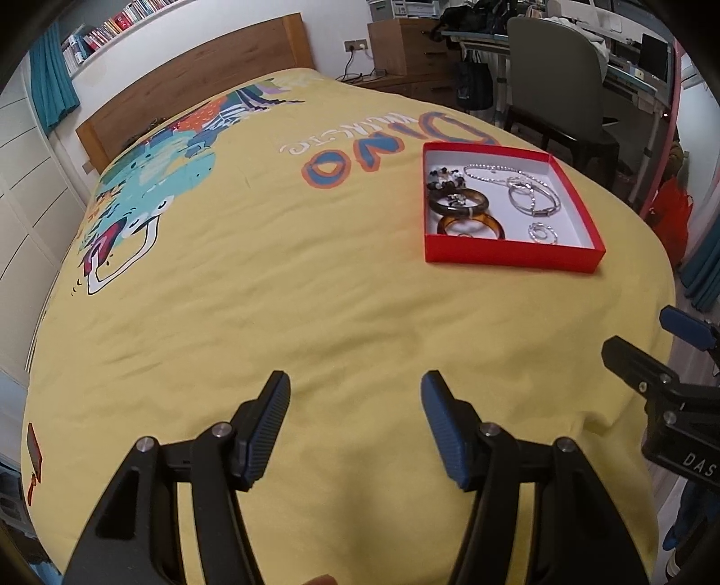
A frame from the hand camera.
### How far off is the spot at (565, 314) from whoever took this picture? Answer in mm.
199 millimeters.

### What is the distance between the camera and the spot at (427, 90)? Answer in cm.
134.9 centimeters.

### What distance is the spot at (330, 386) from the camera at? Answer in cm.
20.8 centimeters.

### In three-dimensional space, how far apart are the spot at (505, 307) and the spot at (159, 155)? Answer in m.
1.304 meters.

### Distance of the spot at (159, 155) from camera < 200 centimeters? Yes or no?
Yes.

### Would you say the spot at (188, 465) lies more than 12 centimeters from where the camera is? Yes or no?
No.

